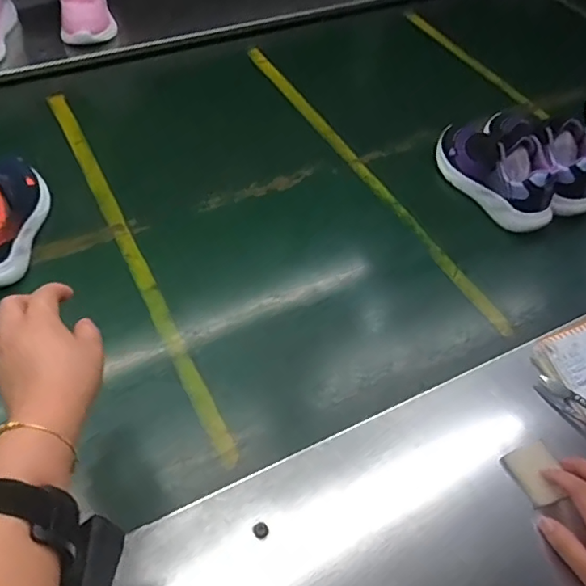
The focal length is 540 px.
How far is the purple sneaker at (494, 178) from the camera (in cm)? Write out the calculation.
Edge pixels: (440, 172), (553, 173)
Physical span across the view ≈ 15.6 cm
Apparent span = √((553 - 440)² + (173 - 172)²) = 113 px
Depth = focal length × physical span / apparent span = 540 × 15.6 / 113 = 74.5 cm
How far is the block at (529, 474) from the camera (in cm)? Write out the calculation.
Edge pixels: (517, 447), (560, 501)
Physical span across the view ≈ 6.2 cm
Apparent span = √((560 - 517)² + (501 - 447)²) = 69 px
Depth = focal length × physical span / apparent span = 540 × 6.2 / 69 = 48.5 cm
